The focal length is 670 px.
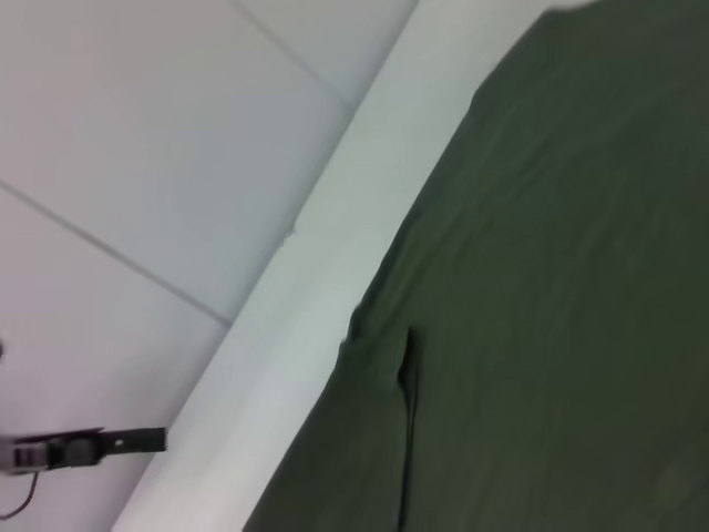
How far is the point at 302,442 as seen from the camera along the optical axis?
593mm

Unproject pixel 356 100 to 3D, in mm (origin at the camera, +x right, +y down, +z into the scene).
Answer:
(-8, -255, 1021)

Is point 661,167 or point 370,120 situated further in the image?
point 370,120

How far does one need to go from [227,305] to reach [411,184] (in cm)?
33.4

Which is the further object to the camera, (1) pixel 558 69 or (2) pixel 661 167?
(1) pixel 558 69

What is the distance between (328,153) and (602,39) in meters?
0.471

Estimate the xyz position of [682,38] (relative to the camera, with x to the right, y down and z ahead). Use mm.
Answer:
(251, -180, 529)

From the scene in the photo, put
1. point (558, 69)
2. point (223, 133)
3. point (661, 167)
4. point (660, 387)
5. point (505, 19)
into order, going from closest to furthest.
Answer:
point (660, 387) → point (661, 167) → point (558, 69) → point (505, 19) → point (223, 133)

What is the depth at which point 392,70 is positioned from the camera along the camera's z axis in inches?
38.68

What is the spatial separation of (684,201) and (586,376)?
0.131 meters

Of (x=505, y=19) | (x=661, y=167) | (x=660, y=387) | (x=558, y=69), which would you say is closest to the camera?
(x=660, y=387)

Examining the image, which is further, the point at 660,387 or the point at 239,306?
the point at 239,306

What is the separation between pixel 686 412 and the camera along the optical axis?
353 millimetres

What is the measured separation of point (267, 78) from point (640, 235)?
2.078ft

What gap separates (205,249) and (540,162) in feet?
1.613

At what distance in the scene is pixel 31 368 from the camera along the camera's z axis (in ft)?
2.609

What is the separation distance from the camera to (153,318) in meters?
0.869

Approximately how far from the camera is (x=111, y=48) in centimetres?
82.9

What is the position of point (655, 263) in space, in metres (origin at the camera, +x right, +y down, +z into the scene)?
(0.184, -0.003, 0.423)

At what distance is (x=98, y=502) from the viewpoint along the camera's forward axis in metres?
0.842

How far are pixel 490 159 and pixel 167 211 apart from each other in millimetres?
442

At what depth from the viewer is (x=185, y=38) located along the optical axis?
34.43 inches

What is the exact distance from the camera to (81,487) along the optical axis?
2.725 ft
